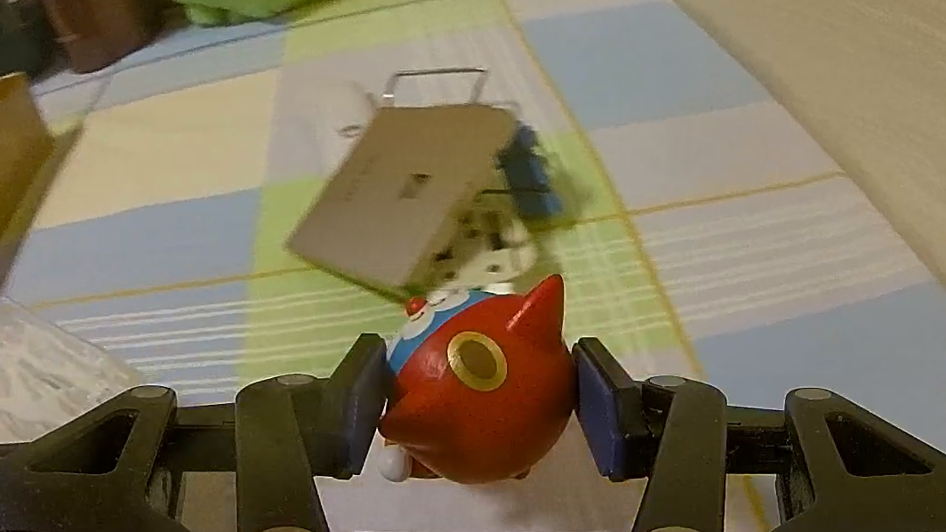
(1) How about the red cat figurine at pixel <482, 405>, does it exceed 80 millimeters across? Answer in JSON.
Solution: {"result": false}
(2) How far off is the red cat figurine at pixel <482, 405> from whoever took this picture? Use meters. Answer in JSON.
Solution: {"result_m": 0.117}
